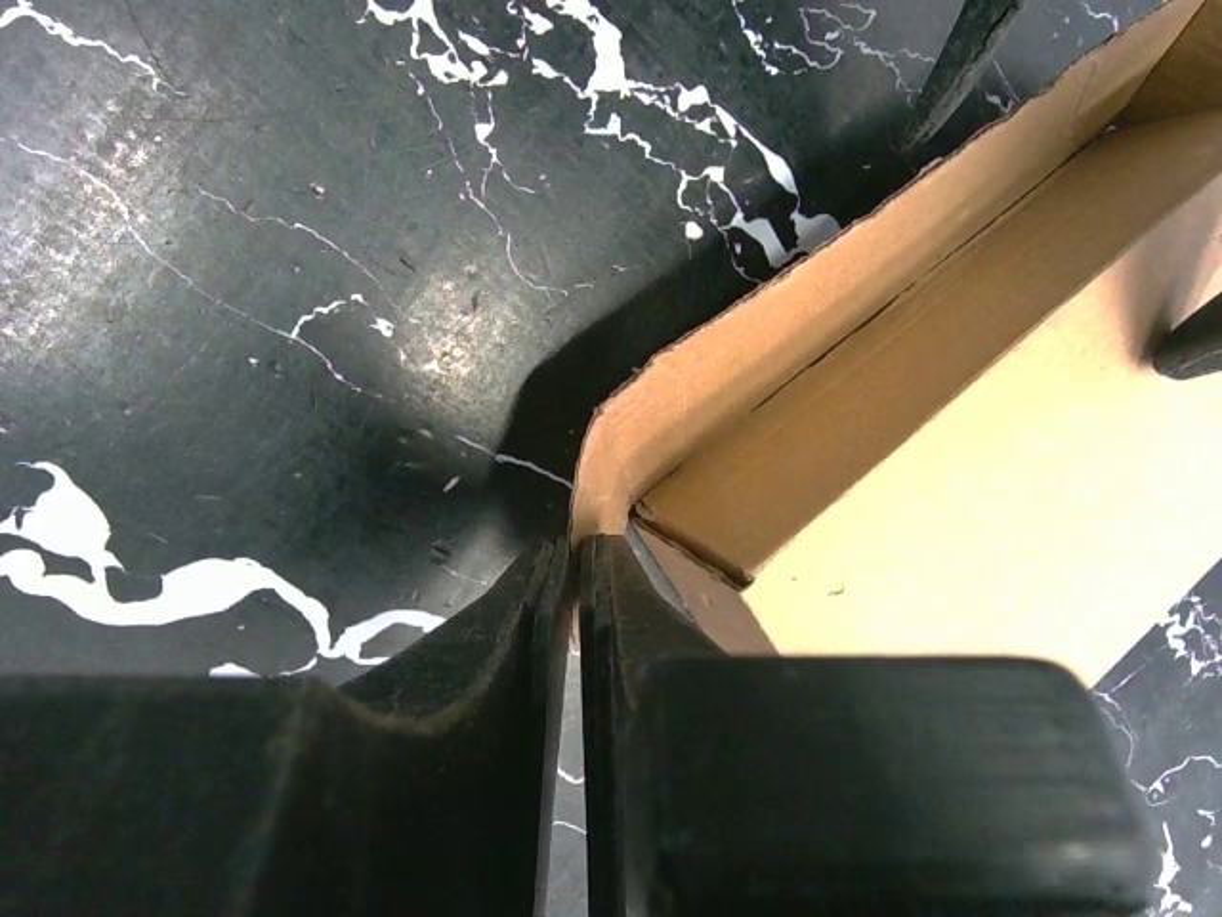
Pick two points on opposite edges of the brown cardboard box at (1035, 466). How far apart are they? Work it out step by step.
Real size ≈ 12.2 cm
Opposite edges: (863, 219), (1147, 627)
Size in pixels = √((1147 − 863)² + (627 − 219)²) = 497 px
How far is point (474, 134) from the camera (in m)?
0.151
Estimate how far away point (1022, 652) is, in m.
0.168
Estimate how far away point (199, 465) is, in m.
0.145
